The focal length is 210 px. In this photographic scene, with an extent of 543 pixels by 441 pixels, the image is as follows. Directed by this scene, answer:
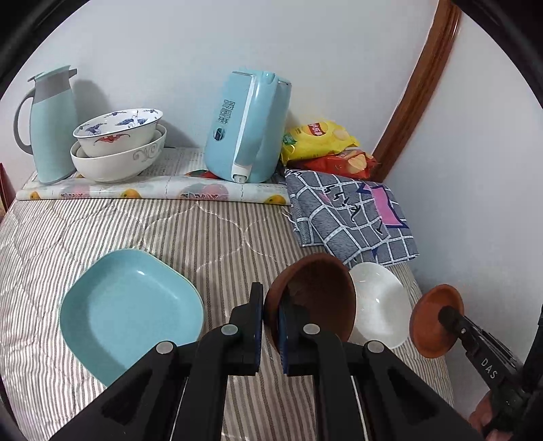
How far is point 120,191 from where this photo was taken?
10.65 inches

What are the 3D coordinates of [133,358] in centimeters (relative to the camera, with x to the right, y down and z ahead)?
(-13.2, 12.0, 14.7)

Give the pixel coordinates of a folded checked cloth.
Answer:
(350, 217)

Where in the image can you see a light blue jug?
[51, 122]

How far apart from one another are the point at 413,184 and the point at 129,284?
0.664 m

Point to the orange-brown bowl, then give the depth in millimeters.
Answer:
(431, 326), 134 millimeters

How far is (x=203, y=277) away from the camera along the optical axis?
0.247 meters

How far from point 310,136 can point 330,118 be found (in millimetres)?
124

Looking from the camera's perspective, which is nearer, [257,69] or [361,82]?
[257,69]

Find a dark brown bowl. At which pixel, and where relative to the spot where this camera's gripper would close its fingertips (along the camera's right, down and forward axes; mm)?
(316, 292), offset (33, 4, 5)

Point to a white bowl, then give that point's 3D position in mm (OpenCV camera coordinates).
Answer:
[380, 305], at (163, 102, 259)

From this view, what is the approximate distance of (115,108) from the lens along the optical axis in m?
0.304

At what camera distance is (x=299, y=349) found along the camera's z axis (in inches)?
2.75

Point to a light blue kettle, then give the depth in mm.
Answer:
(248, 129), 249 mm

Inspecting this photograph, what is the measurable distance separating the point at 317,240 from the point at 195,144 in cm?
35.4

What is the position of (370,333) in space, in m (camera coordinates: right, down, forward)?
(0.138, 0.132, 0.234)

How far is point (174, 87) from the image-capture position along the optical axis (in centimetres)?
32.4

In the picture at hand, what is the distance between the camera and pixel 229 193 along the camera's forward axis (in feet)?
1.072

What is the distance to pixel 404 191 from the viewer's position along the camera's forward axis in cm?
50.9

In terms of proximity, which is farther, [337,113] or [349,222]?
[337,113]

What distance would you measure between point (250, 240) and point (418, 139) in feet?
1.798

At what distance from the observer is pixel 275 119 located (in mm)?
311

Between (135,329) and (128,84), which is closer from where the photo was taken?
(135,329)
